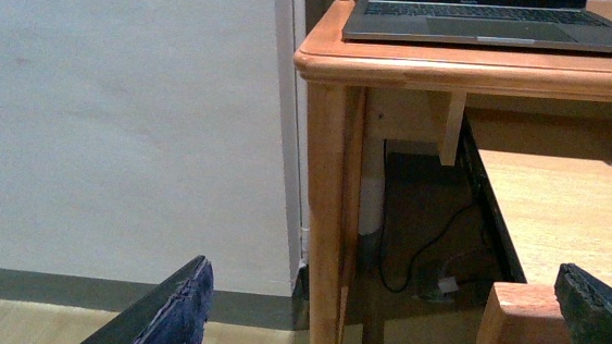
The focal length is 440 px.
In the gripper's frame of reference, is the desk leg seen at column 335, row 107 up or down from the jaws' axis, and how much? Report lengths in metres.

0.068 down

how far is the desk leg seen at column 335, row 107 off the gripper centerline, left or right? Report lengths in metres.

0.017 to the left

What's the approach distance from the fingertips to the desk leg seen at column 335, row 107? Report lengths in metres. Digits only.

0.303

